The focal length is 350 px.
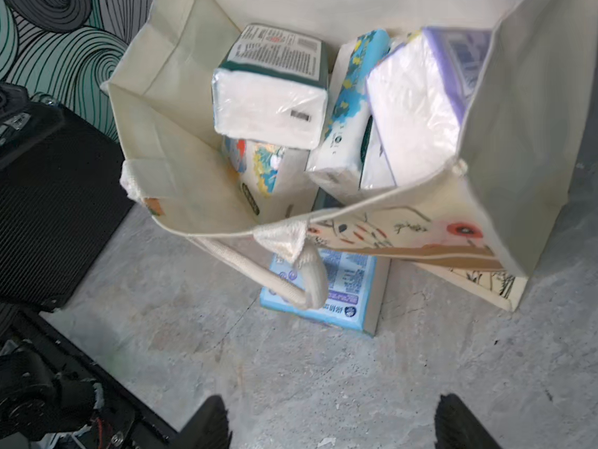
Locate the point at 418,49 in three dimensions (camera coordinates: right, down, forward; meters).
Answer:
(0.065, -0.088, 0.185)

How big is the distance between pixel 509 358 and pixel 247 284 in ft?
1.120

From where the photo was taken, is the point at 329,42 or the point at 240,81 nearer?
the point at 240,81

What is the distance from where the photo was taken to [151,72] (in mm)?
314

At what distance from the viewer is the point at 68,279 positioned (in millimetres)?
669

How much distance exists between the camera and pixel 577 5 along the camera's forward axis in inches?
6.89

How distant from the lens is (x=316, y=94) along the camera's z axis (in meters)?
0.263

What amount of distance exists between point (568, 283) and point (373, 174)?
0.266 meters

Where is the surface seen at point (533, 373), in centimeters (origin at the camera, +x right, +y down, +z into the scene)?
(23.5, 13.9, 34.3)

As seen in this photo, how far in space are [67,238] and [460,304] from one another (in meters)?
0.635

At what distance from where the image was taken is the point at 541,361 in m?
0.343

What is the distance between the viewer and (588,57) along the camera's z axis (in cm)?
19.6

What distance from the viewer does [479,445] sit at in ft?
0.238

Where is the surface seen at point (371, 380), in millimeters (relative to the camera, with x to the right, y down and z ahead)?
(85, 165, 406)

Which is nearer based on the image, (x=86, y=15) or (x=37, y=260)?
(x=37, y=260)

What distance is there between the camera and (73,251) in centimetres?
65.8

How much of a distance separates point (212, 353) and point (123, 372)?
0.160 m

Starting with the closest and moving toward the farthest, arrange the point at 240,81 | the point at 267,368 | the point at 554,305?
1. the point at 240,81
2. the point at 554,305
3. the point at 267,368

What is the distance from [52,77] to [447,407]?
85.7 centimetres

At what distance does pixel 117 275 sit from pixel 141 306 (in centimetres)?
9.4

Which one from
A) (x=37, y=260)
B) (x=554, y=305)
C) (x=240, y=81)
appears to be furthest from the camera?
(x=37, y=260)

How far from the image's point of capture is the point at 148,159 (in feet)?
0.923

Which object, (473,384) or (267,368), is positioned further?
(267,368)
